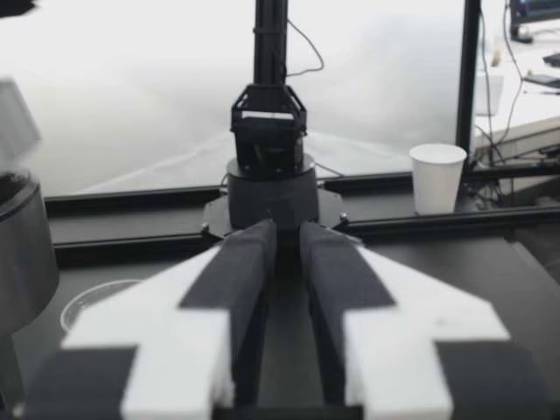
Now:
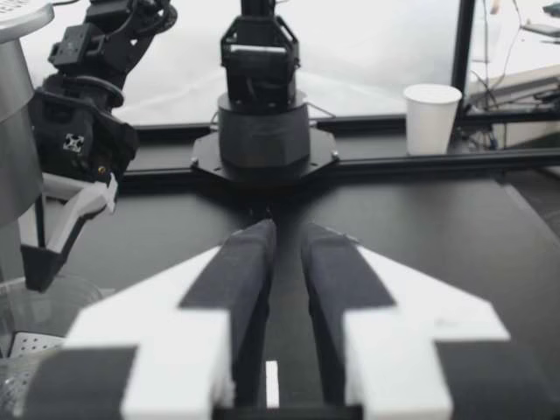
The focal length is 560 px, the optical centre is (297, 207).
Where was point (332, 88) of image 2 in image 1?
[338, 147]
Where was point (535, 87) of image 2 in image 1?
[539, 138]
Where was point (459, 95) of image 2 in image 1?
[465, 154]
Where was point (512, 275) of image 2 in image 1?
[526, 340]
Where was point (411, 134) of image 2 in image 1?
[419, 193]
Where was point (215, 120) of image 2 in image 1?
[225, 182]
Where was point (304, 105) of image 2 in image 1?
[312, 169]
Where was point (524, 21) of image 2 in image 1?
[524, 72]
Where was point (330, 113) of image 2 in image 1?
[337, 172]
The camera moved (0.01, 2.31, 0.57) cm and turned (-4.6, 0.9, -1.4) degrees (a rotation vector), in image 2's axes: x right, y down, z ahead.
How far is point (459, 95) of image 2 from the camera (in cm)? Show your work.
Same point in image 1: (465, 154)
Lens distortion: small
Without the rotation = (465, 154) rotated by (4.6, -0.9, 1.4) degrees = (459, 113)
Disparity in y = 113 − 95 = 18 px
Pixels from centre = 113 − 207 = -94 px
Depth = (focal length × move down − pixels from centre × move ahead) ÷ disparity = (560 × 2.31 − (-94) × 0.57) ÷ 18 = (1293.6 − (-53.58)) ÷ 18 = 1347.18 ÷ 18 = 74.8 cm
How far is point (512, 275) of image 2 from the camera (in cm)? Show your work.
Same point in image 1: (526, 340)
Lens distortion: small
Without the rotation = (526, 340) rotated by (4.6, -0.9, 1.4) degrees = (510, 298)
Disparity in y = 298 − 275 = 23 px
Pixels from centre = 298 − 207 = 91 px
Depth = (focal length × move down − pixels from centre × move ahead) ÷ disparity = (560 × 2.31 − 91 × 0.57) ÷ 23 = (1293.6 − 51.87) ÷ 23 = 1241.73 ÷ 23 = 54.0 cm
